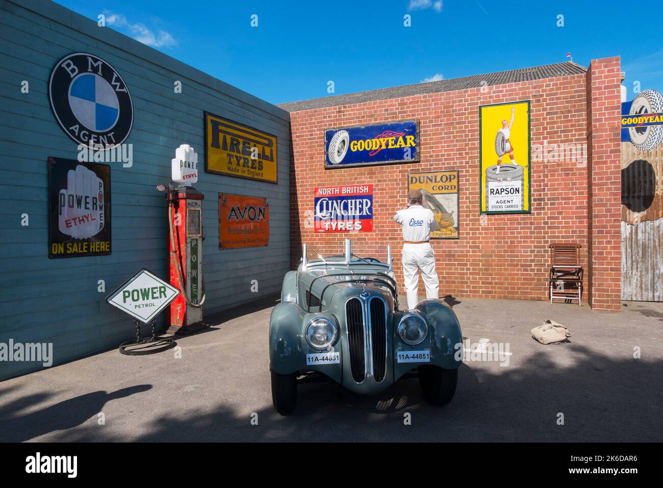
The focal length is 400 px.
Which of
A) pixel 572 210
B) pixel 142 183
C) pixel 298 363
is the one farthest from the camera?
pixel 572 210

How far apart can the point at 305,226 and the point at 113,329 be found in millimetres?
5968

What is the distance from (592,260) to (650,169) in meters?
2.75

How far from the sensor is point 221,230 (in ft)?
27.2

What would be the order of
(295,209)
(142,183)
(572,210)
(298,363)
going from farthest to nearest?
(295,209), (572,210), (142,183), (298,363)

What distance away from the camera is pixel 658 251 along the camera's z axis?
8.77 metres

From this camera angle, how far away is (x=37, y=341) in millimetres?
5000

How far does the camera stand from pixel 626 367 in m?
4.82

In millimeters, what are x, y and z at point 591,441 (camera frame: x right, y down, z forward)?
(2035, 1540, 3152)

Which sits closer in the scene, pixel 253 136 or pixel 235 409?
pixel 235 409

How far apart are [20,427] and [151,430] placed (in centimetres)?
119

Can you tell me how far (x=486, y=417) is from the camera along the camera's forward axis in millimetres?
3586

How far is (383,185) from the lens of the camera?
10.3 m

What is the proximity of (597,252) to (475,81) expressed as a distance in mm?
9014

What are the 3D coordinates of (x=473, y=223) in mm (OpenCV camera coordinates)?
(3303, -482, 9414)

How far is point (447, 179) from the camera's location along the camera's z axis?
379 inches

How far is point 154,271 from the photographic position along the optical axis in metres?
6.75

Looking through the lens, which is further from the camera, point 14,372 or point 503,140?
point 503,140

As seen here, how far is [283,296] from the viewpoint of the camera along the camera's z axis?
539 centimetres

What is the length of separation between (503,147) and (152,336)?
8.11m

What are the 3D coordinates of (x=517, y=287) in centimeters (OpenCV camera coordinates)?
(418, 97, 906)

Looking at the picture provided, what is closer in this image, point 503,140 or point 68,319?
point 68,319
